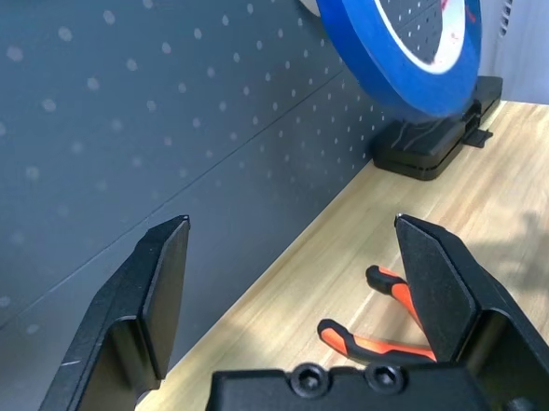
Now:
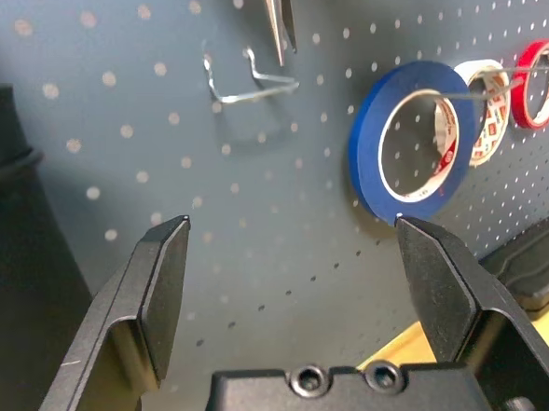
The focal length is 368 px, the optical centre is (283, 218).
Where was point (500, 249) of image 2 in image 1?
[396, 120]
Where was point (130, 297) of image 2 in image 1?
on the gripper
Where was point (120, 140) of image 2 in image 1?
out of view
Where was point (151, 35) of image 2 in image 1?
out of view
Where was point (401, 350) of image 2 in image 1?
[313, 238]
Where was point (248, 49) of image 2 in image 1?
out of view
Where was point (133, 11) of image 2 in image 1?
out of view
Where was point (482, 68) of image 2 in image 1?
out of view
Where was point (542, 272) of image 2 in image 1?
[435, 131]
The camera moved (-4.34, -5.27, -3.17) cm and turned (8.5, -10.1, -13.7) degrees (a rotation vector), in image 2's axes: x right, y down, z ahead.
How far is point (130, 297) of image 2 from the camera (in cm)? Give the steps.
In image 1: it moves with the camera, so can't triangulate
Depth ≈ 8.2 cm
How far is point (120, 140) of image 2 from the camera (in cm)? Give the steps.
In image 1: out of view, so can't triangulate
Depth ≈ 18.6 cm
